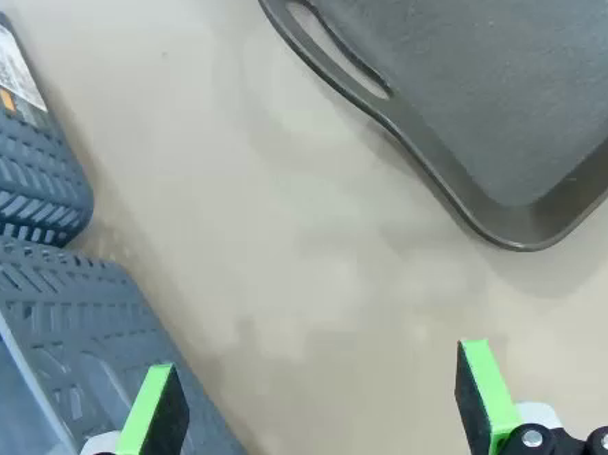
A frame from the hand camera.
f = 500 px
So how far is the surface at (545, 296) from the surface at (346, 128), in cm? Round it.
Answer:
13 centimeters.
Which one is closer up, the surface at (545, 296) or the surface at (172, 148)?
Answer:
The surface at (545, 296).
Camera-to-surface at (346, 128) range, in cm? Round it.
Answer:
25 centimeters.
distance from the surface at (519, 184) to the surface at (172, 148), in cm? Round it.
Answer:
19 centimeters.
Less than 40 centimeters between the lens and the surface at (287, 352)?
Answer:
Yep.
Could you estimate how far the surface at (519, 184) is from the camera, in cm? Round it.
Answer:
23 centimeters.
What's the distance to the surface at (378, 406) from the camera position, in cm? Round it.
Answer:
24 centimeters.
